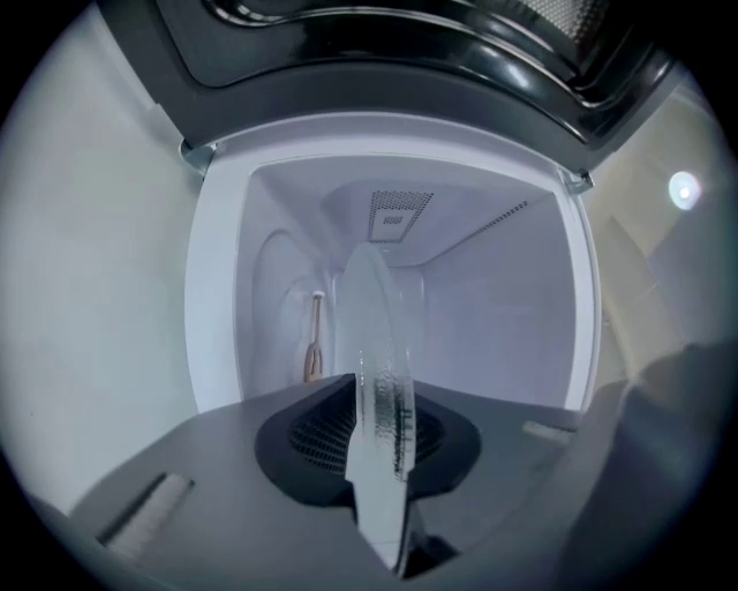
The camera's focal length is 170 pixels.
Distance of the surface at 429,241 from the lens (cm)? 22.1 centimeters
Find the real distance, not the image one, between the surface at 346,152 and the surface at 442,341. Give it in cm. 28.4 centimeters
How far do you reckon the surface at 514,290 is from the surface at 497,313 (cm)? 3.3 centimeters
What's the depth to the surface at 514,290 (cm)? 12.3 centimeters
